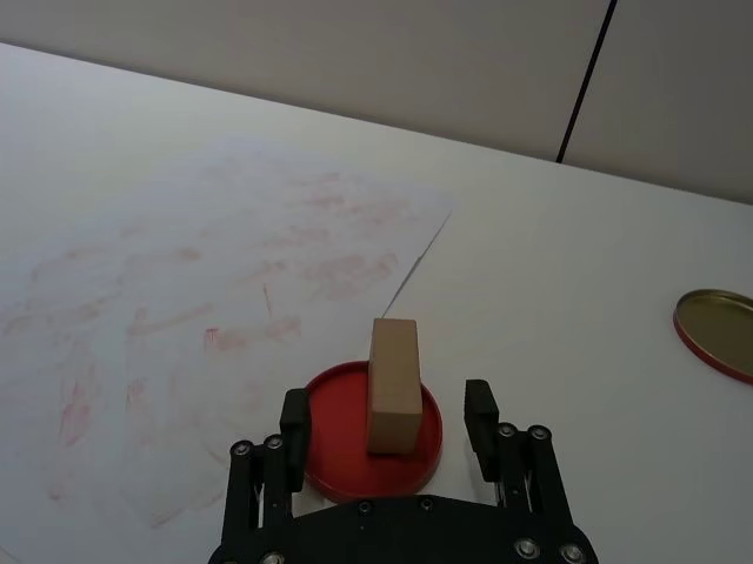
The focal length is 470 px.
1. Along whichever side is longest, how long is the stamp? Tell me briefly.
My estimate is 5.6cm.
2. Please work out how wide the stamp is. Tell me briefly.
I'd estimate 2.0cm.
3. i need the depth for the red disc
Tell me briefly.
Maybe 19.8cm.
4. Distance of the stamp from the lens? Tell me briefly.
Estimated at 18.0cm.
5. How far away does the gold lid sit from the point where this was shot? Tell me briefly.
Depth: 25.8cm.
